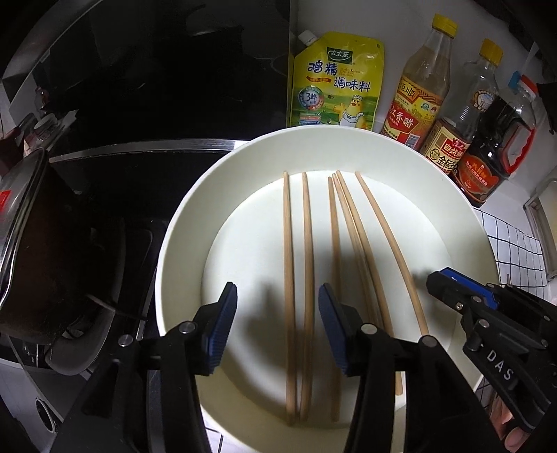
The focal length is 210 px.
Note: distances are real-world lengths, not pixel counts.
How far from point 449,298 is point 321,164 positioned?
18.2 centimetres

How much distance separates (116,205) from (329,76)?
1.100 feet

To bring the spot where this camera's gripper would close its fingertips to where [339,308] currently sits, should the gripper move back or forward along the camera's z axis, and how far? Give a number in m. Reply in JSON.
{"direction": "back", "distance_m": 0.038}

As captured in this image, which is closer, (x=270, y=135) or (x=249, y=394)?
(x=249, y=394)

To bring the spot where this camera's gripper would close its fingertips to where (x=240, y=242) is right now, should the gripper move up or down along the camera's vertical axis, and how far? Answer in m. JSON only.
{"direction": "up", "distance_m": 0.028}

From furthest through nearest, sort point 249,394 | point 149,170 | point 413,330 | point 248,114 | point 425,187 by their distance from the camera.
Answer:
1. point 149,170
2. point 248,114
3. point 425,187
4. point 413,330
5. point 249,394

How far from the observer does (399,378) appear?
131 mm

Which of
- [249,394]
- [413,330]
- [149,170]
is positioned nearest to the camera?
[249,394]

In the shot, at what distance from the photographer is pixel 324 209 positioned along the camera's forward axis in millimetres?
209

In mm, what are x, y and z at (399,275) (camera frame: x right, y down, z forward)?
(116, 39, 177)

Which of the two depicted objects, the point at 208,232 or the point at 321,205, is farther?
the point at 321,205

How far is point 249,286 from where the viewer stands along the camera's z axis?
173mm

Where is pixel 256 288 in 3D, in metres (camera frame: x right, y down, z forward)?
(-0.017, 0.045, 0.173)

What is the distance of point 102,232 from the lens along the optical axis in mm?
172

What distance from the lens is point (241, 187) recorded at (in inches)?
7.77

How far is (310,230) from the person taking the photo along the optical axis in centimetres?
19.6

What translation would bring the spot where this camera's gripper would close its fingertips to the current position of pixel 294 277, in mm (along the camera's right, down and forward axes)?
(14, 1, 47)

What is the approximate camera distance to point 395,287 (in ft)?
0.56

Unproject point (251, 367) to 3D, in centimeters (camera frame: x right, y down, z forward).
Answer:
(-2.0, 10.3, 14.2)

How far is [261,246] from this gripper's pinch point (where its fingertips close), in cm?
6.6

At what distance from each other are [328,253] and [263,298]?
0.229ft

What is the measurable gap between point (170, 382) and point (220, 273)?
0.13 metres

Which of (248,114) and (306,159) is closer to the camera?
(306,159)

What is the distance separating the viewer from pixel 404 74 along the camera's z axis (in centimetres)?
17.0

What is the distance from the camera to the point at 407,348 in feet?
0.22

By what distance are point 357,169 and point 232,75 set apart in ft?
0.61

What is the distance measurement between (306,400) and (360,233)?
156mm
